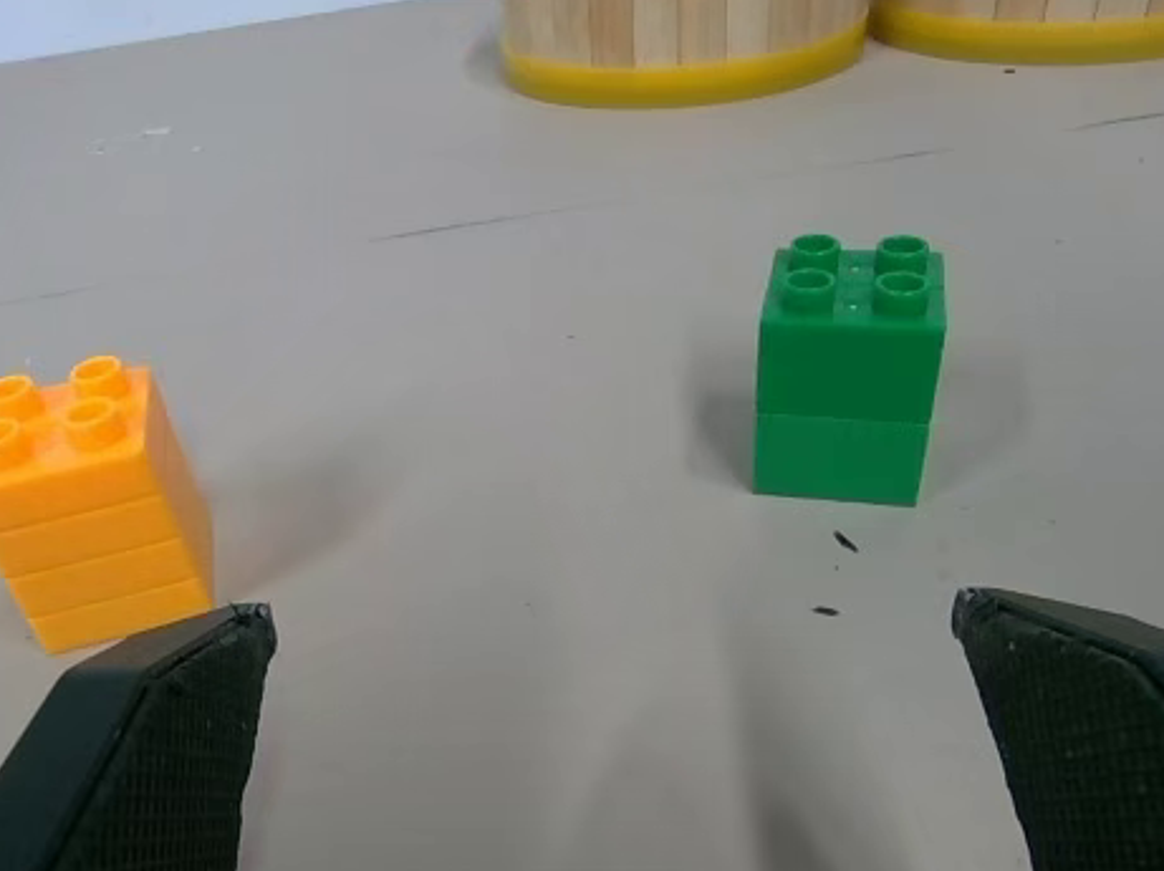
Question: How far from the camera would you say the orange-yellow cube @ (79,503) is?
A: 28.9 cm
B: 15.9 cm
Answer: B

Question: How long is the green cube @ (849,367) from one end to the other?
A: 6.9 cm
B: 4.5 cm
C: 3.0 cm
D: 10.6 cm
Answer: B

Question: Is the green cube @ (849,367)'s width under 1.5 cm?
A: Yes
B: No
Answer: B

